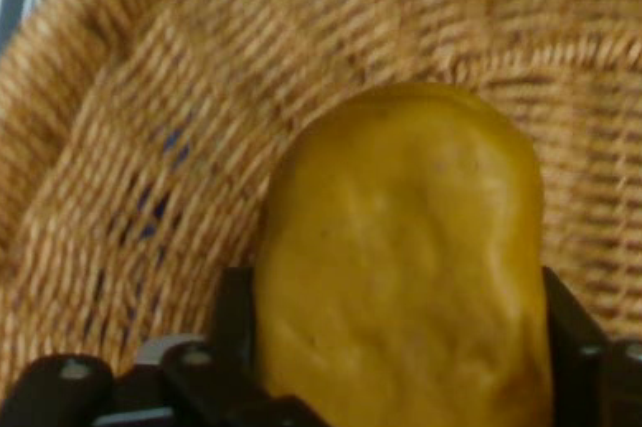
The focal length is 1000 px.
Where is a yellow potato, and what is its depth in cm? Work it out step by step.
Pixel: (406, 274)
Opposite edges: (254, 287), (544, 271)
Span in the image = √((544 - 254)² + (287 - 271)²) = 290 px
True span ≈ 4.4 cm
Depth = focal length × true span / span in the image = 1000 × 4.4 / 290 = 15.2 cm
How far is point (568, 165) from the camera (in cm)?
23.0
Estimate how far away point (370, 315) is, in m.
0.150
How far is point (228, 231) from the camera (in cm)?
23.3
